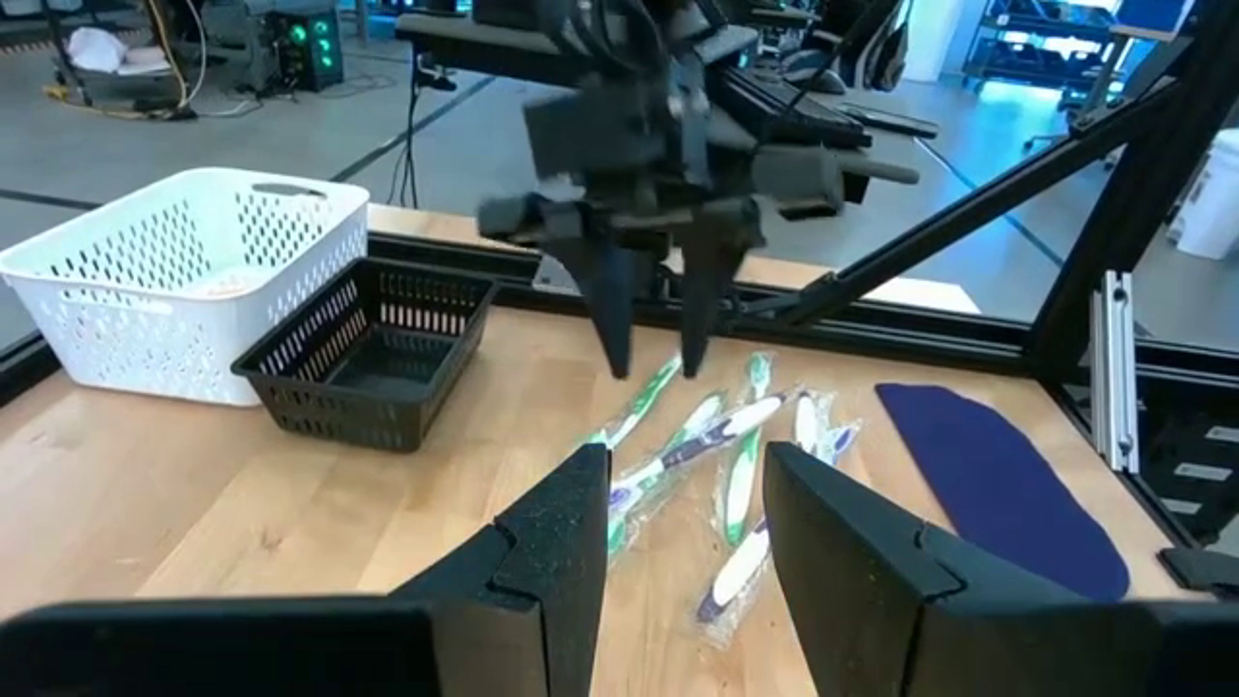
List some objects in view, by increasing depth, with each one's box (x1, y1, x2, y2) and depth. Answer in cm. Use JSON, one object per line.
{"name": "wrapped toothbrush", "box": [695, 391, 860, 649], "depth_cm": 31.2}
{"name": "wrapped toothbrush", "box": [608, 391, 796, 558], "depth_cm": 36.6}
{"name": "wrapped toothbrush", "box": [714, 352, 774, 548], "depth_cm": 39.2}
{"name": "dark blue cloth", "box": [875, 383, 1129, 600], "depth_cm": 40.3}
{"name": "black plastic basket", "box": [232, 259, 496, 451], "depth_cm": 45.1}
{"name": "white plastic basket", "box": [0, 168, 368, 405], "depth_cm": 45.9}
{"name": "black computer tower", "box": [269, 10, 345, 91], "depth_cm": 403.7}

